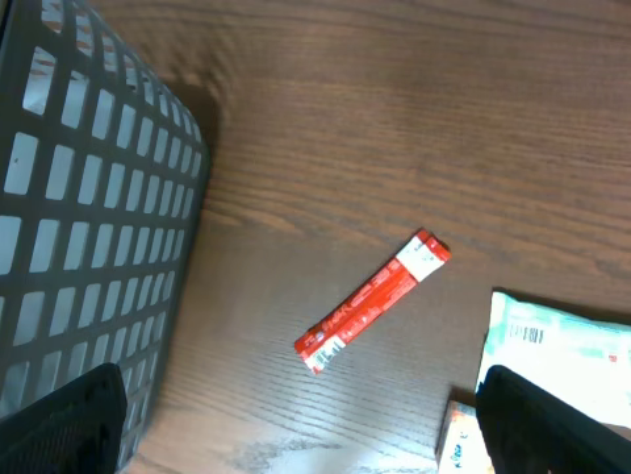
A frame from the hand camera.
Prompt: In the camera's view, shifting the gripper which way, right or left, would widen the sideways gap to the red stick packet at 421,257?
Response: Left

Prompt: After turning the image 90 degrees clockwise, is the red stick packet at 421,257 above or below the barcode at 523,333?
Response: Above

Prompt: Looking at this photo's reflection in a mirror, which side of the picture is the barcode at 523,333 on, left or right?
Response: Left

